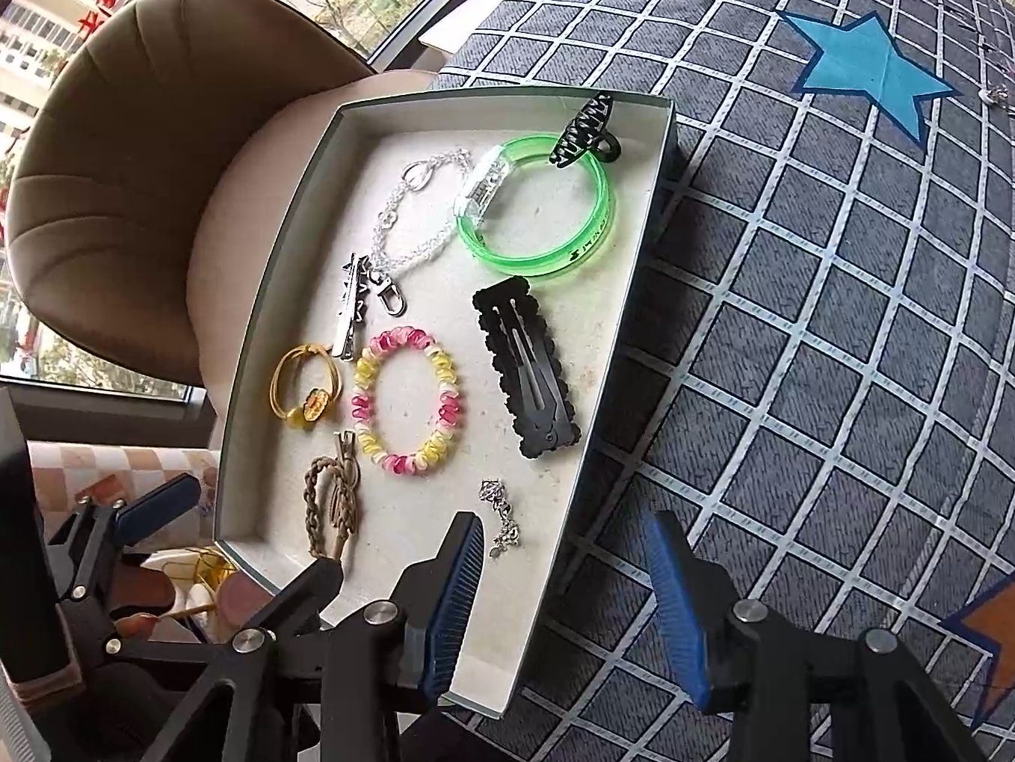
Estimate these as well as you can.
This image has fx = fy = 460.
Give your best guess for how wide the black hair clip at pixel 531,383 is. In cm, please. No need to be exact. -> Probably around 3 cm.
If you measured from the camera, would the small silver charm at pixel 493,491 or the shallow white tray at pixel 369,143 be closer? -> the small silver charm
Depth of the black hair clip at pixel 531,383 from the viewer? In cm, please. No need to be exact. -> Its depth is about 21 cm.
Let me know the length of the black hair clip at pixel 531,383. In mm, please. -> Roughly 80 mm at its longest.
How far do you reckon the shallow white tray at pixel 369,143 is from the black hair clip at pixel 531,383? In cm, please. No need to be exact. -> Around 21 cm.
